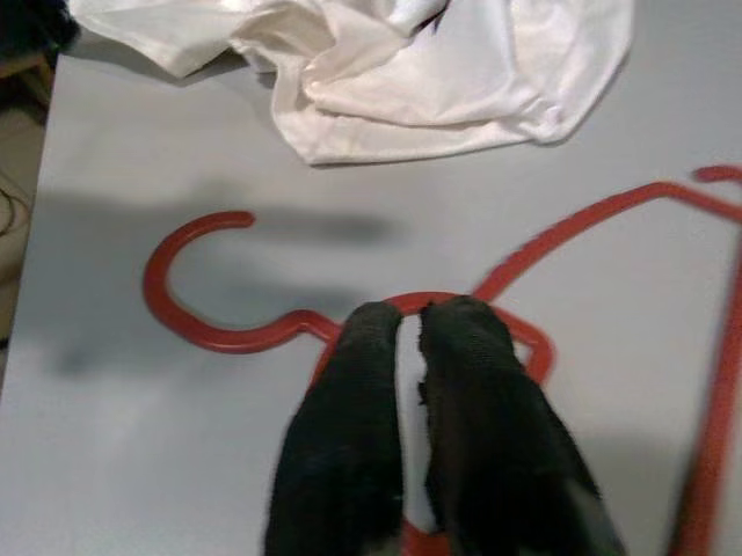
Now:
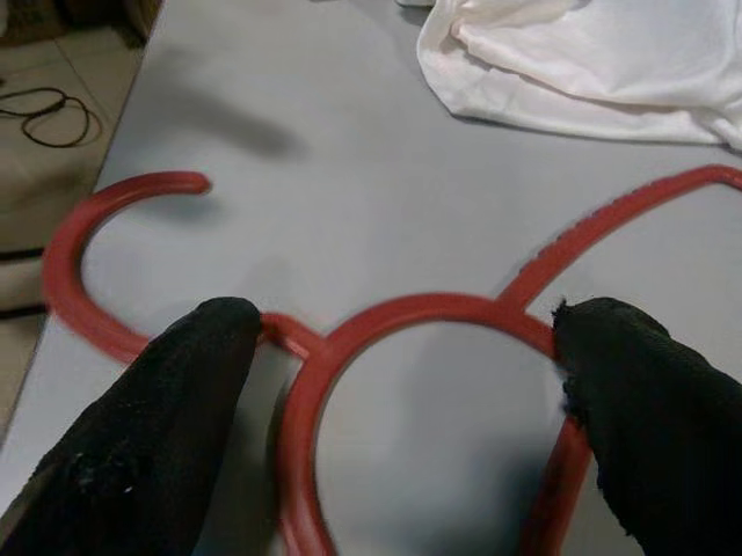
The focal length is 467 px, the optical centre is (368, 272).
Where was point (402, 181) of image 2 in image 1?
[270, 231]
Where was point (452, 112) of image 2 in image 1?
[309, 163]
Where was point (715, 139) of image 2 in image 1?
[524, 137]
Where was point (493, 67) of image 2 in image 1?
[340, 115]
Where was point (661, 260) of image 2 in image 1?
[478, 248]
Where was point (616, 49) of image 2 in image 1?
[437, 79]
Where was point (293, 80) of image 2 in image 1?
[172, 164]
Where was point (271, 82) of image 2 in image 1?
[153, 170]
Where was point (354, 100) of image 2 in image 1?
[224, 170]
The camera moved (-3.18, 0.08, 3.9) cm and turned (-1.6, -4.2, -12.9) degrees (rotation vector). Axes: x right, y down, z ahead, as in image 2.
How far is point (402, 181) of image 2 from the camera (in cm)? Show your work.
In image 1: (270, 231)
Lens distortion: small
Without the rotation = (270, 231) rotated by (1.6, 4.2, 12.9) degrees = (318, 202)
Disparity in x = 318 - 402 = -84 px
Pixels from centre = 318 - 368 = -50 px
Depth = (focal length * move right - pixels from centre * move ahead) / disparity = (467 * (-3.18) - (-50) * 3.9) / (-84) = (-1485.06 - (-195)) / (-84) = -1290.06 / (-84) = 15.4 cm
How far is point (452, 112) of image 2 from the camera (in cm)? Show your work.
In image 1: (309, 163)
Lens distortion: small
Without the rotation = (309, 163) rotated by (1.6, 4.2, 12.9) degrees = (370, 143)
Disparity in x = 370 - 452 = -82 px
Pixels from centre = 370 - 368 = 2 px
Depth = (focal length * move right - pixels from centre * move ahead) / disparity = (467 * (-3.18) - 2 * 3.9) / (-82) = (-1485.06 - 7.8) / (-82) = -1492.86 / (-82) = 18.2 cm
